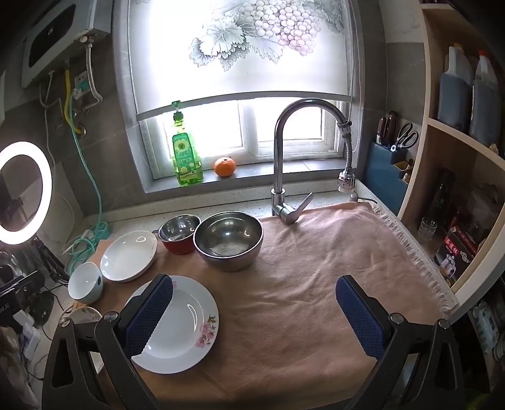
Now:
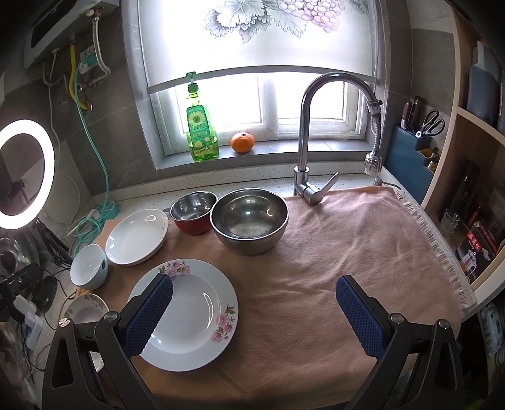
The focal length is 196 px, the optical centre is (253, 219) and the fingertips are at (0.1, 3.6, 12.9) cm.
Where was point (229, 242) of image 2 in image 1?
[211, 260]
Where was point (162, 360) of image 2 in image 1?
[152, 363]
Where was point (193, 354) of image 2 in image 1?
[180, 359]
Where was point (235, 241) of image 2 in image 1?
[216, 259]
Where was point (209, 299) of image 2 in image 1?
[194, 310]
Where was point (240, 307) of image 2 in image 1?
[221, 317]
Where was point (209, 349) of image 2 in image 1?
[194, 354]
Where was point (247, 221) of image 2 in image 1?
[227, 241]
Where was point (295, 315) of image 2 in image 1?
[271, 323]
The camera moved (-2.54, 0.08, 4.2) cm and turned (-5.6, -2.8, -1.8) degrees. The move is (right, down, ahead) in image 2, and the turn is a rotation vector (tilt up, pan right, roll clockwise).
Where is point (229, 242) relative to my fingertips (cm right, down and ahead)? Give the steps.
In image 1: (211, 260)
Lens distortion: small
Corrected for the turn = (211, 260) rotated by (5.6, 2.8, 1.8) degrees = (221, 239)
Shift in x = 221 − 229 = -8 px, too small to triangulate
Depth by eye ≈ 31.8 cm
Right of the camera = (x − centre x) × depth / focal length = (229 − 253) × 31.8 / 196 = -3.9 cm
Down from the camera = (y − centre y) × depth / focal length = (242 − 219) × 31.8 / 196 = 3.7 cm
Offset = (right, down, depth) − fingertips = (-3.9, 3.7, 31.8) − (0.1, 3.6, 12.9) = (-4.0, 0.1, 18.9) cm
Between the fingers? no
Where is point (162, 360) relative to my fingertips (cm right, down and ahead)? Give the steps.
In image 1: (152, 363)
Lens distortion: too large to triangulate
Depth by eye ≈ 20.9 cm
Right of the camera ≈ -13.5 cm
Down from the camera ≈ 20.8 cm
Offset = (right, down, depth) − fingertips = (-13.5, 20.8, 20.9) − (0.1, 3.6, 12.9) = (-13.6, 17.2, 8.0) cm
Between the fingers? no
